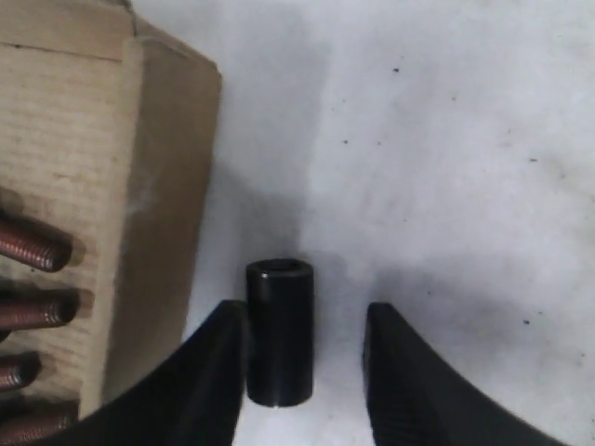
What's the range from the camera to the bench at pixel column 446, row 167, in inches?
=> 4.5
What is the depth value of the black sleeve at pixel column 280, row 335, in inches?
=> 4.4
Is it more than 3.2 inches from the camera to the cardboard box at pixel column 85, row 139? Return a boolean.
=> True
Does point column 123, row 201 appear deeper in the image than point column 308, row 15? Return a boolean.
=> False
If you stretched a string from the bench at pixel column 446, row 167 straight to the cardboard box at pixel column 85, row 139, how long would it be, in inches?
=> 4.1
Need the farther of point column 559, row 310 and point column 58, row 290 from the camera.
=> point column 58, row 290
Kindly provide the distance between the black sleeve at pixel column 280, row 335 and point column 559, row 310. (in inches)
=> 2.6
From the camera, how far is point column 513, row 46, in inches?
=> 4.2
